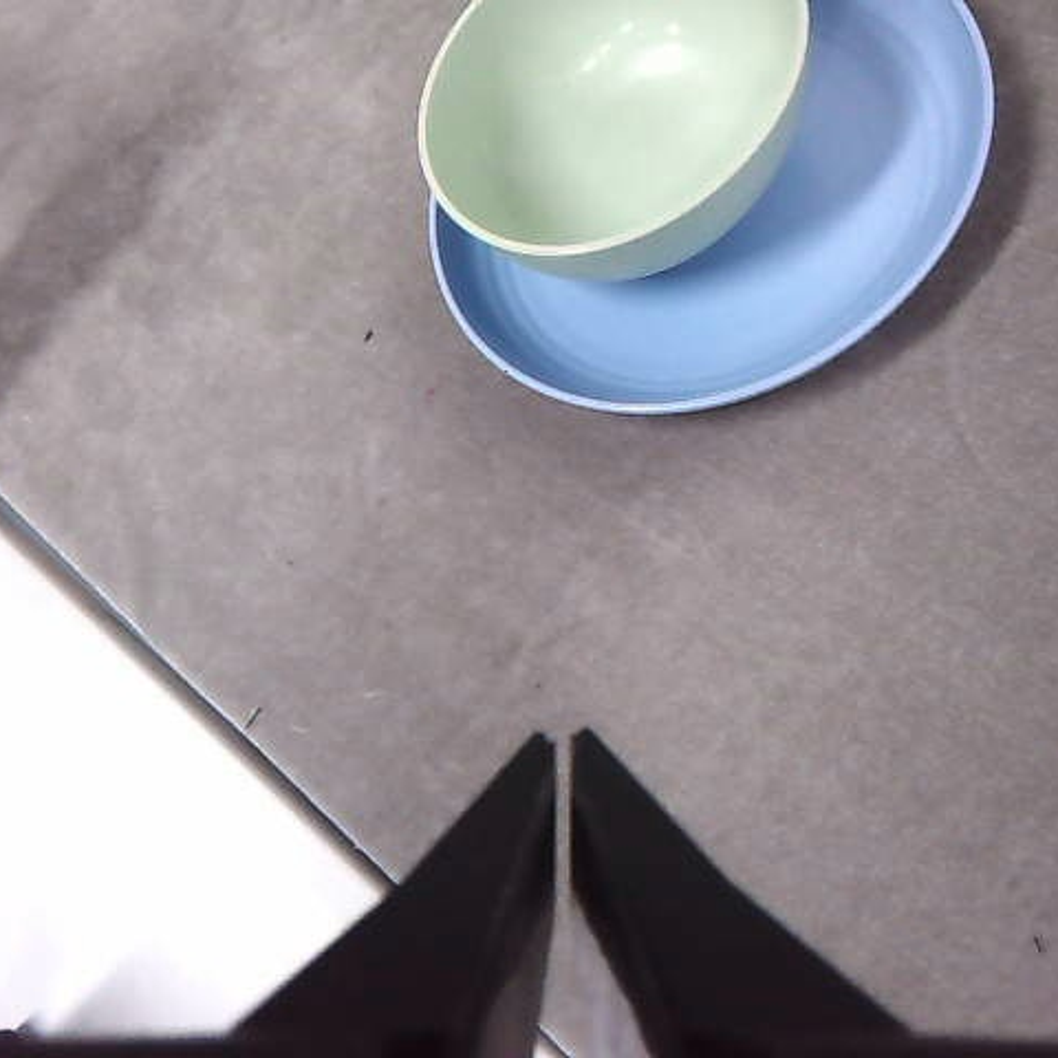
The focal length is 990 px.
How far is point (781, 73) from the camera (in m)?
0.337
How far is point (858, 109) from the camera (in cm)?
35.7
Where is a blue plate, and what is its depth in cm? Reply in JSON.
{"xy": [838, 245], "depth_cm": 34.3}
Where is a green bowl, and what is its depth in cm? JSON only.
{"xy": [607, 124], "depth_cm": 39.0}
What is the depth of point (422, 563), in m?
0.367
